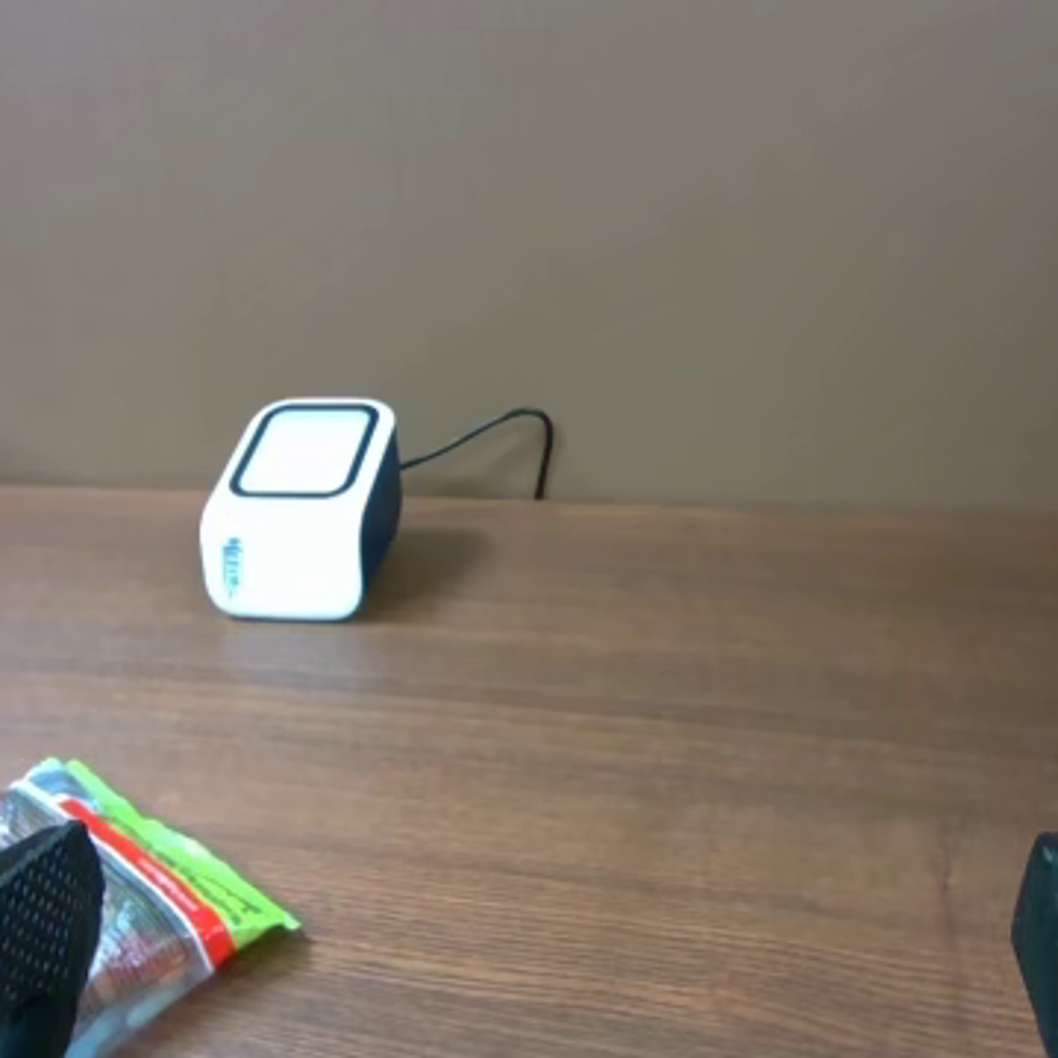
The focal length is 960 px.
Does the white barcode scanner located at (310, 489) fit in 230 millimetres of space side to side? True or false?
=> true
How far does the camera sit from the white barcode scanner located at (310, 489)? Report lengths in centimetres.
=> 50.9
